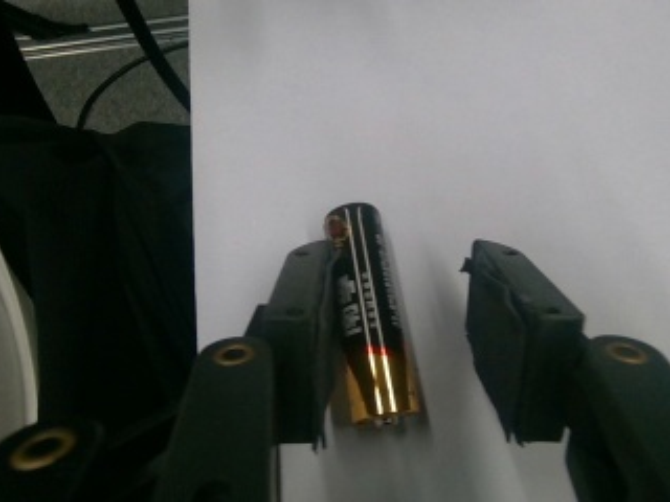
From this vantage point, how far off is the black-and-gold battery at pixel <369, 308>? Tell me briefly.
From the viewpoint of this photo, the black-and-gold battery at pixel <369, 308> is 0.098 m away.

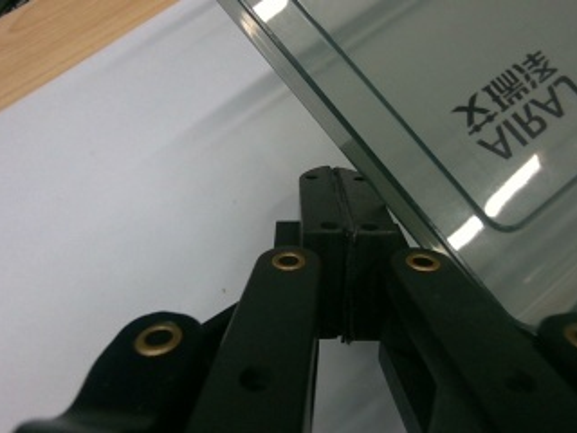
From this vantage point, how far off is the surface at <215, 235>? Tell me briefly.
From the viewpoint of this photo, the surface at <215, 235> is 0.117 m away.

